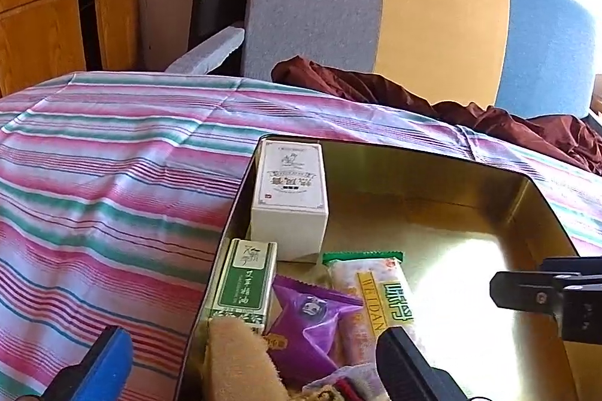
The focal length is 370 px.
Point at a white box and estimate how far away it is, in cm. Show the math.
Location: (290, 203)
Opposite edges: (253, 198), (327, 204)
Apparent span = sqrt((327 - 253)**2 + (204 - 198)**2) = 74 px
Physical span ~ 5.1 cm
Distance = focal length * physical span / apparent span = 370 * 5.1 / 74 = 25.5 cm
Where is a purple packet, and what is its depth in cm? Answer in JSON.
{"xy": [300, 338], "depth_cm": 18.6}
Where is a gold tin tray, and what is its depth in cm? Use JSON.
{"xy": [463, 222], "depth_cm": 31.1}
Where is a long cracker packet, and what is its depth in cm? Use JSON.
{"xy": [373, 276], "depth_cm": 23.6}
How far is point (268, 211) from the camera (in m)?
0.243
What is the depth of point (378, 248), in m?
0.286
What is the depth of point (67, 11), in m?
0.831
